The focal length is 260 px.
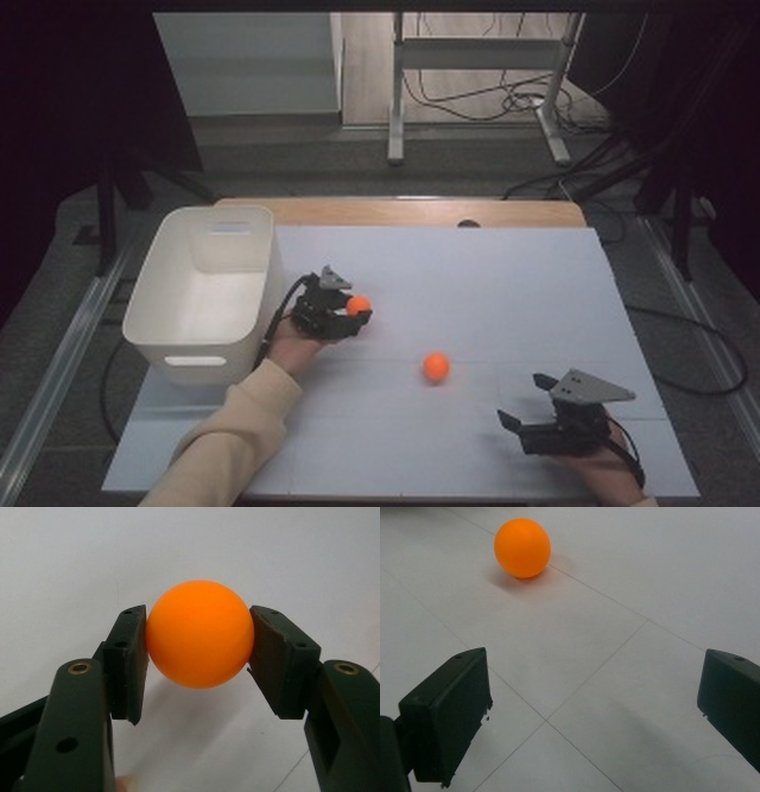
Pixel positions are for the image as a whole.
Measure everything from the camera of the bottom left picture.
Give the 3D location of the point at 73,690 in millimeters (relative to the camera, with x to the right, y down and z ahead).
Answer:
(-31, 11, 67)

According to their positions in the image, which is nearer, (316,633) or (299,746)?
(299,746)

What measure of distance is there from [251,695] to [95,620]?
10.0cm

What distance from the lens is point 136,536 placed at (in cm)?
18.6

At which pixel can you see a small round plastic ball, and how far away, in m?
(200, 633), 0.094 m

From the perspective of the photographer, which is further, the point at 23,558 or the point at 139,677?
the point at 23,558

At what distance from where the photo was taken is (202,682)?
0.333 ft

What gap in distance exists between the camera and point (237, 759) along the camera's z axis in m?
0.126

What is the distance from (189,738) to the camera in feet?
0.420

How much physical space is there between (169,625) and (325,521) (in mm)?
186

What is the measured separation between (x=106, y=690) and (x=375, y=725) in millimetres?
69

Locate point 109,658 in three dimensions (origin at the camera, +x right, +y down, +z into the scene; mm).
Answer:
(-25, 3, 81)

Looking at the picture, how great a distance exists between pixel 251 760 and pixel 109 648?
0.296 feet

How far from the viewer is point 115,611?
15.7 centimetres

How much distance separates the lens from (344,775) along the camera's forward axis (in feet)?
0.202

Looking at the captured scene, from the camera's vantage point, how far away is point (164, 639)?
0.320ft

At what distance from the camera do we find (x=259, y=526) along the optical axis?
0.199 metres
